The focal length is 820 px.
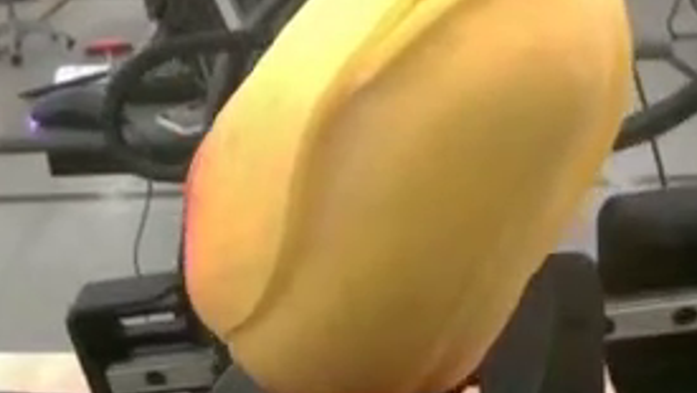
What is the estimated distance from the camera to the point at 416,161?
0.080 m

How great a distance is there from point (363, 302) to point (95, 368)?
6.68 inches

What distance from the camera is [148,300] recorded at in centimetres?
22.4

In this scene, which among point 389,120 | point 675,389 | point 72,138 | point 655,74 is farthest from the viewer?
point 655,74

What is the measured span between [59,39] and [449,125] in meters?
4.749

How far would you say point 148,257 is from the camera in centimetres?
249.0

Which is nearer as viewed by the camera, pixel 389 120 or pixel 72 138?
pixel 389 120

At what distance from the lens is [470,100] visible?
79 mm

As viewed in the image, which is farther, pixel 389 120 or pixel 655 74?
pixel 655 74

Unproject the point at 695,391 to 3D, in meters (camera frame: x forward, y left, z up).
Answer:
(0.231, -0.090, -0.052)

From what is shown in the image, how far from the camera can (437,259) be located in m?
0.082

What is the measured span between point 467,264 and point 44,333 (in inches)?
87.71

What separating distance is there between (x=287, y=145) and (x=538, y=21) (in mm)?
26

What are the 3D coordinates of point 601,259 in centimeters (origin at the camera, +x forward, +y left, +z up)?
(22.3, -6.4, -1.6)

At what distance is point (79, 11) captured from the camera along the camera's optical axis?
186.37 inches

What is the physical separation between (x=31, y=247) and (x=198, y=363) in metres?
2.522

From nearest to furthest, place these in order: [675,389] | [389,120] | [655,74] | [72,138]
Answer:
1. [389,120]
2. [675,389]
3. [72,138]
4. [655,74]

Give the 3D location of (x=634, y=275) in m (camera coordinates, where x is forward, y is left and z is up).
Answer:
(0.220, -0.071, -0.020)

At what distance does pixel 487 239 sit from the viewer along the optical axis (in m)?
0.083

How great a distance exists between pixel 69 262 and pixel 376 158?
2.550 metres

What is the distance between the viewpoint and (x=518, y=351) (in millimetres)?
194

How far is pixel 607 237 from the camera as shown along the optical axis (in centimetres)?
21.9
